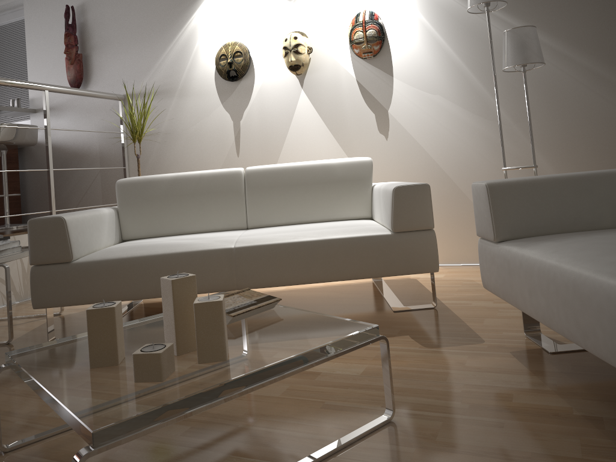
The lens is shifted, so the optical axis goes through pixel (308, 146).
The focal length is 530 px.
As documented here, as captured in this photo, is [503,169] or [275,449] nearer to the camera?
[275,449]

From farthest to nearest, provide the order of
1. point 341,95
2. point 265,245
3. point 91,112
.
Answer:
point 91,112 > point 341,95 > point 265,245

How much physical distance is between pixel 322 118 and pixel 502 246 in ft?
7.24

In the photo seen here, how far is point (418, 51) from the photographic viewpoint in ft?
11.5

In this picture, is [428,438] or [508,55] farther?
[508,55]

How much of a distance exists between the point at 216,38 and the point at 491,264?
300 cm

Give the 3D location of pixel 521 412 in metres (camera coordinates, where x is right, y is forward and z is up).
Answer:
(0.55, 1.35, -0.68)

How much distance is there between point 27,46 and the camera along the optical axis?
505cm

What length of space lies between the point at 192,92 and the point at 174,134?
0.38 m

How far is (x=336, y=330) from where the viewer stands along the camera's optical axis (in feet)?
4.45

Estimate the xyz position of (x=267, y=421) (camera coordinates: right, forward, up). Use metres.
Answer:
(-0.11, 1.42, -0.74)

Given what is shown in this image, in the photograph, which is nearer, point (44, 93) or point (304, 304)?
point (304, 304)

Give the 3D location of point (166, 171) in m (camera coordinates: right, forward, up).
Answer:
(-1.16, 4.35, -0.21)

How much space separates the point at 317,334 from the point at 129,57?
3.77 metres

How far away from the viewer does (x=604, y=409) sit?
4.35ft

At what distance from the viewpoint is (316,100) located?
12.5ft

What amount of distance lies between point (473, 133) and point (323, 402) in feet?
7.37

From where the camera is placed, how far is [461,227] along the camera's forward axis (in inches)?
133

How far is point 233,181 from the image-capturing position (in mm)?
2952

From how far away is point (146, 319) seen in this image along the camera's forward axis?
165cm

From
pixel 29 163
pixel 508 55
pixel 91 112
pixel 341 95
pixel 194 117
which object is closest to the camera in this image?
pixel 508 55

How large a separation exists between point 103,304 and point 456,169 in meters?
2.58

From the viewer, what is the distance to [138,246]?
96.0 inches
